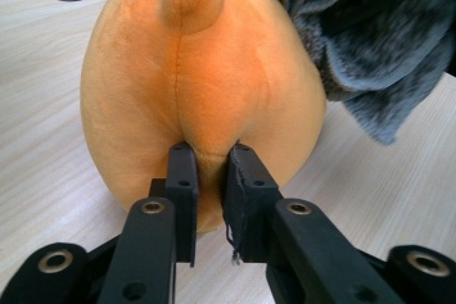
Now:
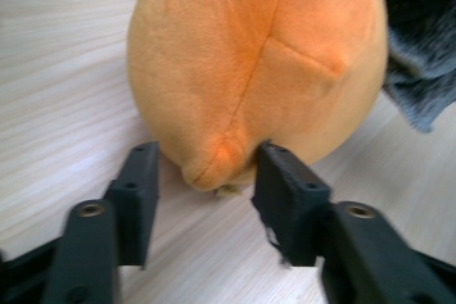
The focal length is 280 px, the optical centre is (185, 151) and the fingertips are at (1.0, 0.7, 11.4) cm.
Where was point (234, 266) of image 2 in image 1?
[216, 293]
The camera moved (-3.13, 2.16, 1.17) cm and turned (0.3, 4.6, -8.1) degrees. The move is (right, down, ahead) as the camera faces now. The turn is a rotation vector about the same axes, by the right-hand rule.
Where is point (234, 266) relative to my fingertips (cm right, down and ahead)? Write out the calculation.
In image 1: (216, 293)
Lens distortion: small
With the camera's turn undone = (216, 293) rotated by (-0.3, -4.6, 8.1) degrees = (173, 296)
Parallax in x = 173 - 234 = -61 px
Pixels from centre = 173 - 185 = -12 px
Depth = (focal length * move right - pixels from centre * move ahead) / parallax = (280 * (-3.13) - (-12) * 1.17) / (-61) = (-876.4 - (-14.04)) / (-61) = -862.36 / (-61) = 14.1 cm
Right of the camera = (x - centre x) * depth / focal length = (234 - 185) * 14.1 / 280 = 2.5 cm
Down from the camera = (y - centre y) * depth / focal length = (266 - 151) * 14.1 / 280 = 5.8 cm
From the fingertips = (right, down, depth) - fingertips = (2.5, 5.8, 14.1) - (1.0, 0.7, 11.4) = (1.5, 5.1, 2.7) cm
Between the fingers? no
